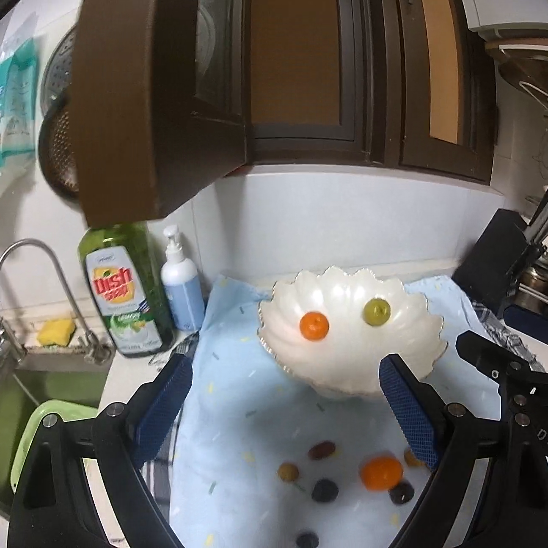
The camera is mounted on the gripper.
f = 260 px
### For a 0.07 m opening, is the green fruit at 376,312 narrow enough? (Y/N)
Y

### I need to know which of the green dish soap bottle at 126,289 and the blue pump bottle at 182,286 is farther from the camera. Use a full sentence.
Comparing how far the green dish soap bottle at 126,289 and the blue pump bottle at 182,286 are from the camera, the farther is the blue pump bottle.

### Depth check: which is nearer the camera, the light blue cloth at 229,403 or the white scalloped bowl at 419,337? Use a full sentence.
Looking at the light blue cloth at 229,403 and the white scalloped bowl at 419,337, what sits nearer the lens is the light blue cloth.

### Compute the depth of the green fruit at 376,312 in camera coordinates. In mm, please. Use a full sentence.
The camera is separated from the green fruit at 376,312 by 412 mm.

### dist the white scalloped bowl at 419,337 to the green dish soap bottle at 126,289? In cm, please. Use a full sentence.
The green dish soap bottle at 126,289 lies at a distance from the white scalloped bowl at 419,337 of about 43.9 cm.

